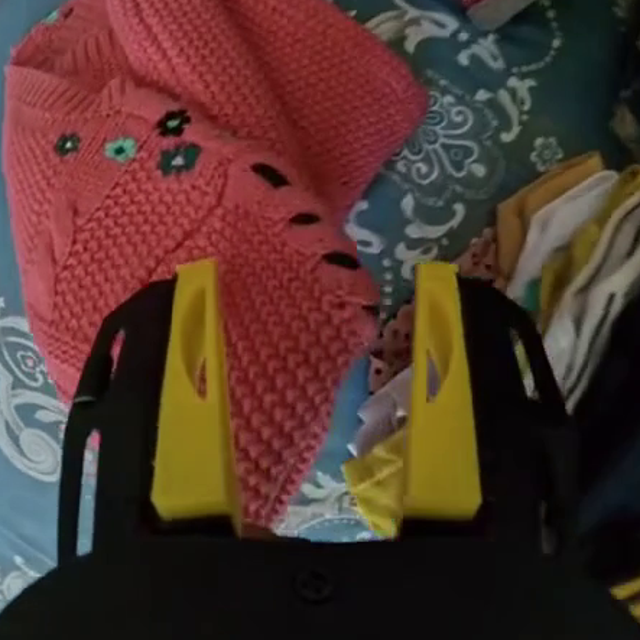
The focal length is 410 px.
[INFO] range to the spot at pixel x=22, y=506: 353 millimeters
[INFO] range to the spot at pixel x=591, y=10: 314 millimeters
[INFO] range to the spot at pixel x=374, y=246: 346 millimeters
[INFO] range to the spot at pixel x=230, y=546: 54 millimeters
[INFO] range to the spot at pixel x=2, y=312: 320 millimeters
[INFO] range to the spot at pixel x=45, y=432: 339 millimeters
